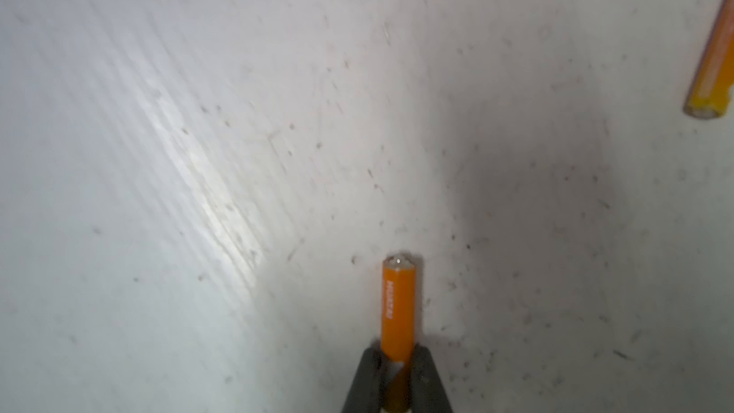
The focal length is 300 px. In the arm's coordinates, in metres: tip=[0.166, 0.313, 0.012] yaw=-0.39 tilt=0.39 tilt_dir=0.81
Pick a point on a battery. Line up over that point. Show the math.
Battery: pixel (398, 302)
Going straight down, the gripper lands at: (392, 362)
Gap right in the picture ≈ 0.001 m
Gap up in the picture ≈ 0.020 m
Picture right, in the arm's axes = (cos(yaw), sin(yaw)) = (cos(-0.39), sin(-0.39)) = (0.925, -0.380)
Picture up, in the arm's axes = (-sin(yaw), cos(yaw)) = (0.380, 0.925)
Move = gap right × picture right + gap up × picture up = 0.001 × (0.925, -0.380) + 0.020 × (0.380, 0.925) = (0.009, 0.018) m
Target = tip + move = (0.166, 0.313) + (0.009, 0.018) = (0.175, 0.331) m
Distance to move = √(0.009² + 0.018²) = 0.02012 m
Lined up already (within 0.02 m)? 0.02012 ≥ 0.02, so no
